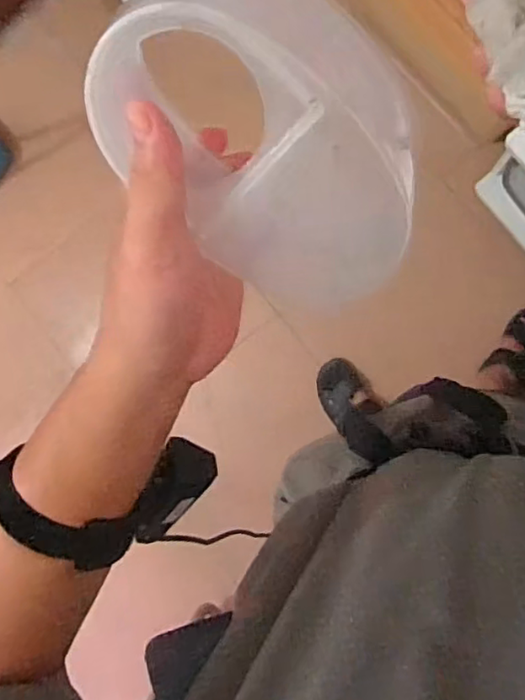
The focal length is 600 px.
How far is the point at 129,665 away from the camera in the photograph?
148.9cm

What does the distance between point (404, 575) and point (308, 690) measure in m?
0.09

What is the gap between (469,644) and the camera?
297 millimetres

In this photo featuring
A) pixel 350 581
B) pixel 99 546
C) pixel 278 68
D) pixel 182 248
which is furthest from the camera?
pixel 350 581

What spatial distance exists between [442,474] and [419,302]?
120.6cm

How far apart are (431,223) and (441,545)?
1.25 metres

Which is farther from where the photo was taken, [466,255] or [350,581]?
[466,255]

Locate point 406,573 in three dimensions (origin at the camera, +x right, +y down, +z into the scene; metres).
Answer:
(0.087, 0.133, 0.361)

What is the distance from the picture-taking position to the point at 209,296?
286 mm

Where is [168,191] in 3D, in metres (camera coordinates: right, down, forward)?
(-0.037, -0.062, 0.238)

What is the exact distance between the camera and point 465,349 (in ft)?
5.16

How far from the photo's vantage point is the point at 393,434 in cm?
54.7

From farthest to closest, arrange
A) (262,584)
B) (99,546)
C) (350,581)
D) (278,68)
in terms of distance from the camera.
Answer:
(262,584)
(350,581)
(99,546)
(278,68)

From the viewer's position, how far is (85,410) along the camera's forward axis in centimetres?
28.8

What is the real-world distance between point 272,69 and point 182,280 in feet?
0.30

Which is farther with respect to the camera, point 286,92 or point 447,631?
point 447,631

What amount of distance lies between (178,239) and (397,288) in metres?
1.47

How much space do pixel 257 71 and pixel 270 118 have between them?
0.058ft

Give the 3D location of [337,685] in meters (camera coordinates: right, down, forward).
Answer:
(0.037, 0.163, 0.298)

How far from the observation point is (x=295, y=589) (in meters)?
0.38

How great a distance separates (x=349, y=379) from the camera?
138.6cm

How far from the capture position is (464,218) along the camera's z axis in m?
1.41

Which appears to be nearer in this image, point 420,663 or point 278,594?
point 420,663
